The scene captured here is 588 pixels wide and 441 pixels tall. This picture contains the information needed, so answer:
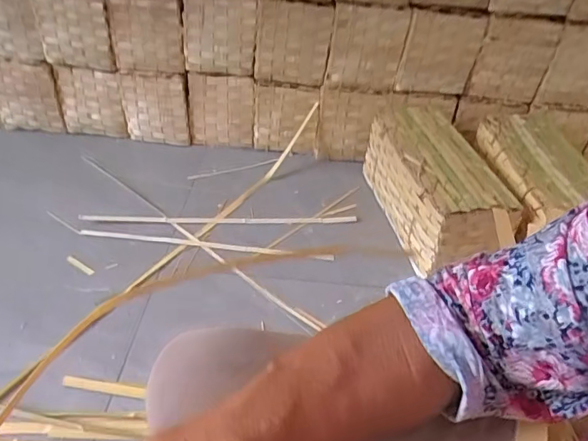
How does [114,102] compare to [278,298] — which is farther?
[114,102]

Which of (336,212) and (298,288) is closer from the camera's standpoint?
(298,288)

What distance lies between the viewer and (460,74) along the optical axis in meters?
1.227

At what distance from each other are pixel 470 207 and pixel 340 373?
0.758m

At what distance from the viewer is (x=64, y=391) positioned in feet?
2.756

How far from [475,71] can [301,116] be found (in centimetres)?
47.1

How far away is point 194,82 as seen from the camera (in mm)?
1425

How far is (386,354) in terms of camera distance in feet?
0.941

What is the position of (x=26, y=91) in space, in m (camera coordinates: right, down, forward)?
(-0.809, -0.391, 1.492)

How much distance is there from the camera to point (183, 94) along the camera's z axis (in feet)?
4.731

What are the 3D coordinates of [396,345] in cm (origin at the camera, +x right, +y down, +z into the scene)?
(6.0, 7.3, 29.0)

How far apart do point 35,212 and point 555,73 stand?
4.459 feet

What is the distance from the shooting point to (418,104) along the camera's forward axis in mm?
1234

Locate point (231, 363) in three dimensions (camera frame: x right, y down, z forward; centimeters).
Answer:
(-4.0, 9.2, 32.0)

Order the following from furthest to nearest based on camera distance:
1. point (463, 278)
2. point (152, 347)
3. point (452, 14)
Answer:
point (452, 14)
point (152, 347)
point (463, 278)

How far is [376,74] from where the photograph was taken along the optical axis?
4.071 feet

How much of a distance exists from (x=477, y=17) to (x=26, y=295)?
1.159m

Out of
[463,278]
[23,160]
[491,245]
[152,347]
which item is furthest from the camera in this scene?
[23,160]

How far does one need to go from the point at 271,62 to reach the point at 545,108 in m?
0.716

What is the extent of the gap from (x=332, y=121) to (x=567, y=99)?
0.601 meters

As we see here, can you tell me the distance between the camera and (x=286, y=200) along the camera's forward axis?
1.263 metres

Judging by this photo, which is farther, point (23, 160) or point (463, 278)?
point (23, 160)

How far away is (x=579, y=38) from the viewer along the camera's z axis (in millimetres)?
1165
